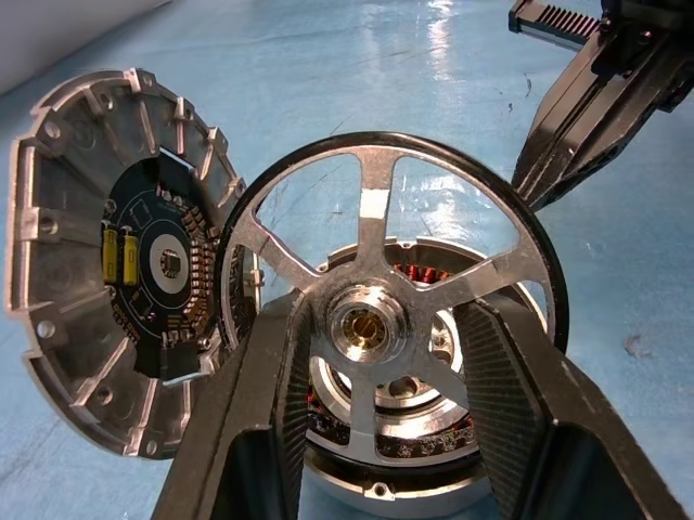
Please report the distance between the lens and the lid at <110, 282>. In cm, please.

Roughly 9 cm

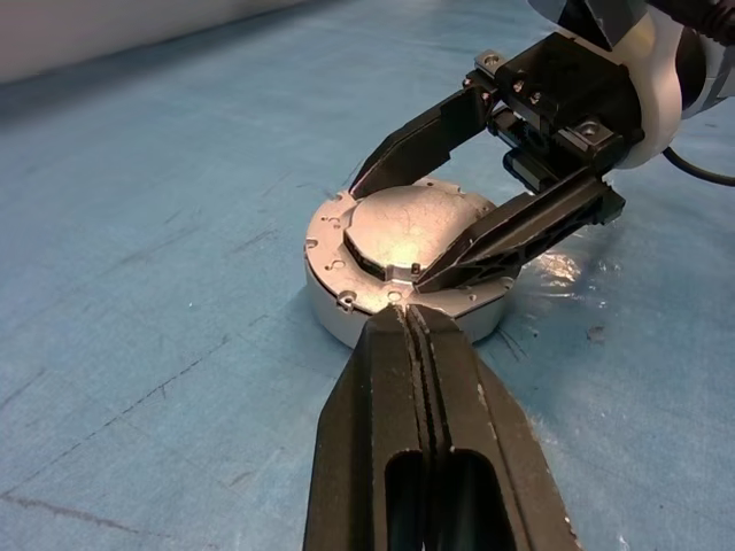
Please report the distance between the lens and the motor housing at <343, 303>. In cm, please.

Roughly 18 cm

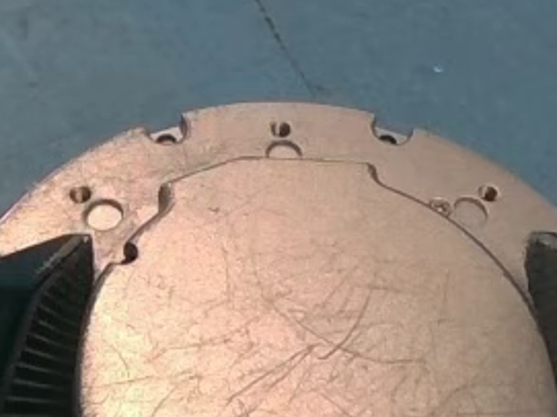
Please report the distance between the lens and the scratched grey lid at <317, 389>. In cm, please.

Roughly 9 cm

